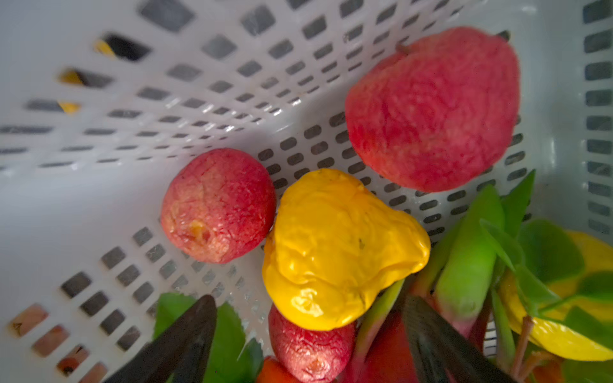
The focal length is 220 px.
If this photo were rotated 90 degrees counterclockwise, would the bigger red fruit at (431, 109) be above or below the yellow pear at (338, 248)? above
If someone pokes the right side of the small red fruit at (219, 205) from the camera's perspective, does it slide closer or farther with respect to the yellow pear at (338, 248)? farther
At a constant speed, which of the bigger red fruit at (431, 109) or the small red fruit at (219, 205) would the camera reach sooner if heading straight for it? the bigger red fruit
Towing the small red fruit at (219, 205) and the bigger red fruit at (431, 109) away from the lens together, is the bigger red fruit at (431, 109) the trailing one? yes
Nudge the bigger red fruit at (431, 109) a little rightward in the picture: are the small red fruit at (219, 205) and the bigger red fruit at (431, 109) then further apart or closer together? further apart
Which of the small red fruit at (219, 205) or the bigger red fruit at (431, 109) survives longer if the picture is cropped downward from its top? the small red fruit
